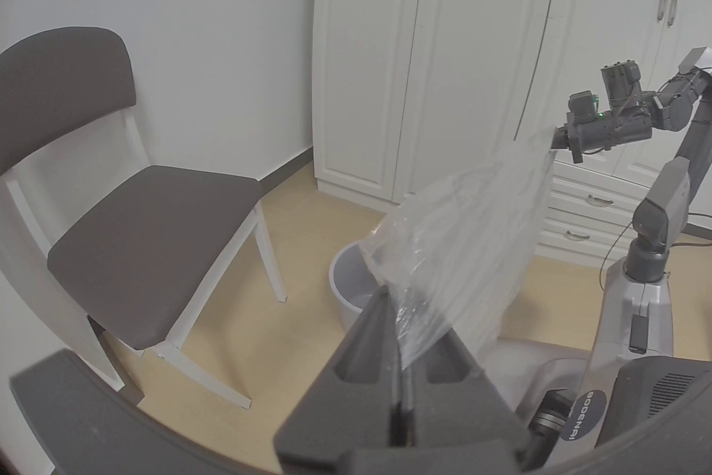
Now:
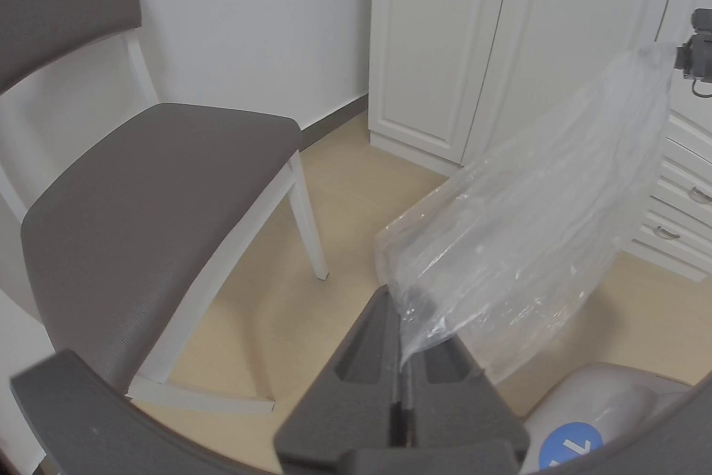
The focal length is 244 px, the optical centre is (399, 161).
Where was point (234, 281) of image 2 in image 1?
[210, 308]
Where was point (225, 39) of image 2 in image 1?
[195, 109]
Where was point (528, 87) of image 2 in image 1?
[434, 136]
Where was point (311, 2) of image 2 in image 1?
[263, 74]
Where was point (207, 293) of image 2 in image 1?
[207, 289]
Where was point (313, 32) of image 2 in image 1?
[265, 98]
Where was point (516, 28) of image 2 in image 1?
[420, 93]
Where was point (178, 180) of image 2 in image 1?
[186, 221]
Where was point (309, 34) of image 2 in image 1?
[262, 100]
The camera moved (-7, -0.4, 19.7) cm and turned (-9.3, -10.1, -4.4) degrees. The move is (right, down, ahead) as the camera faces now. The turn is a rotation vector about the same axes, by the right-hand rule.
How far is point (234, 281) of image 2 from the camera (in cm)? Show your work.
Same point in image 1: (210, 308)
Lens distortion: too large to triangulate
Depth by eye ≈ 52.3 cm
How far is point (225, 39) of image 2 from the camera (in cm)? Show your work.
Same point in image 1: (195, 109)
Lens distortion: too large to triangulate
Depth by eye ≈ 53.0 cm
